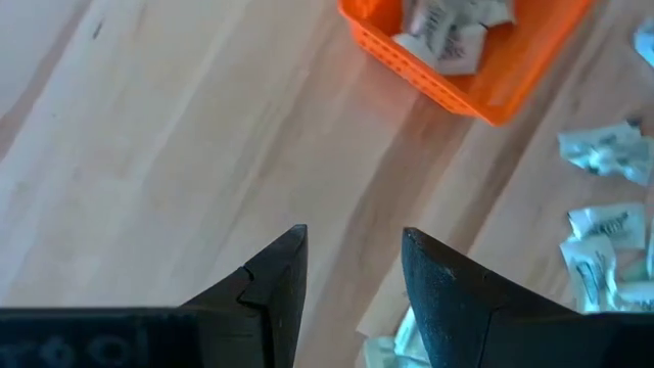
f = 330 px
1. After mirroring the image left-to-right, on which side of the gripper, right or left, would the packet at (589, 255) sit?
left
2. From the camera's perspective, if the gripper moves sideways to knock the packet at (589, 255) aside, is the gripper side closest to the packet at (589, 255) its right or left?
right
